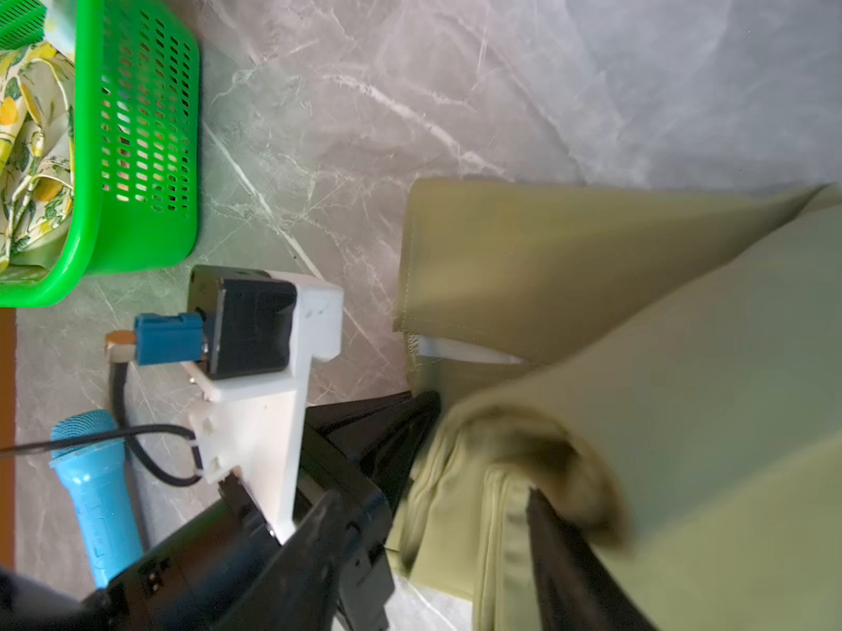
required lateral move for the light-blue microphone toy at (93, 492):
left
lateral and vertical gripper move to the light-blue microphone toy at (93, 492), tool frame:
left: 29.7 cm / down: 18.1 cm
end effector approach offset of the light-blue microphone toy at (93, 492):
14.1 cm
